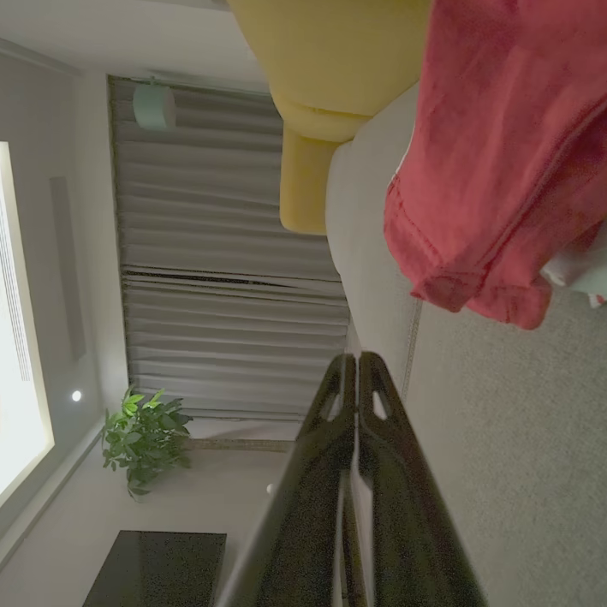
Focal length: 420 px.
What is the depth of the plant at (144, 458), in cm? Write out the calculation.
Physical size ~ 71.8 cm
Edges: (143, 494), (148, 400)
Apparent size = sqrt((148 - 143)**2 + (494 - 400)**2) = 94 px
Depth = focal length * physical size / apparent size = 420 * 71.8 / 94 = 320.8 cm
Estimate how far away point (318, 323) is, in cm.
394.2
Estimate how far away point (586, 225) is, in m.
0.12
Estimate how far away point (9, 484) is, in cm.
281.3
